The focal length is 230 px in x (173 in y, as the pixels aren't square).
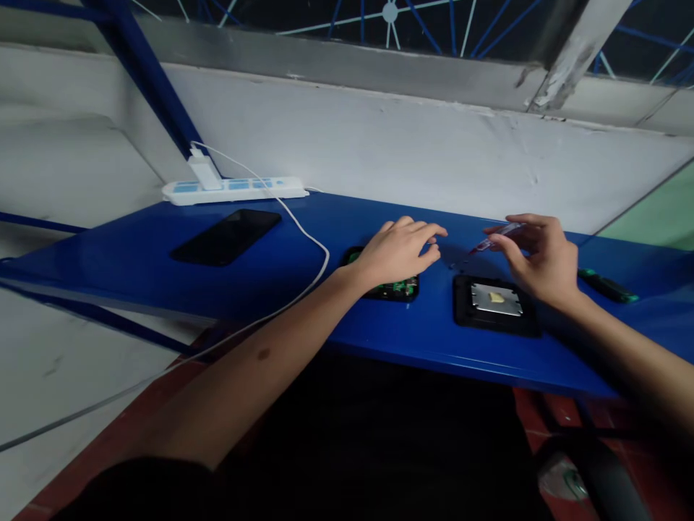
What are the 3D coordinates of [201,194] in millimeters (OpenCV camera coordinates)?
(-259, -161, 485)

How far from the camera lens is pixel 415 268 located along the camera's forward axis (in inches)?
10.21

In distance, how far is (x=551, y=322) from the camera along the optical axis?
0.234m

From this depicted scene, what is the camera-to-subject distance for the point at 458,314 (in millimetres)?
260

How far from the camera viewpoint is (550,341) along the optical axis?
221 millimetres

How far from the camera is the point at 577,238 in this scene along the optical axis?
0.429 meters

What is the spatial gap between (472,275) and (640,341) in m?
0.189

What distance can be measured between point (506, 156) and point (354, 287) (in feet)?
1.328

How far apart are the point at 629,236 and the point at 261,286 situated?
722mm

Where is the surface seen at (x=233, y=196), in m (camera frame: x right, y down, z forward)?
(-0.209, -0.161, 0.486)

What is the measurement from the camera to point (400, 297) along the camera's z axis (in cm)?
28.3

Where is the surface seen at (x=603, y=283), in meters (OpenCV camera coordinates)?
(0.389, 0.048, 0.272)

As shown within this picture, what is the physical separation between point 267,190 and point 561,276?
0.517 meters

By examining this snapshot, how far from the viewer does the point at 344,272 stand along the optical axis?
0.257m

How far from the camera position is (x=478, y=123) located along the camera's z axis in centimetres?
32.4

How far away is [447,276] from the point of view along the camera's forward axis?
31.5 centimetres

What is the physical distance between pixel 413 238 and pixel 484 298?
5.68 inches
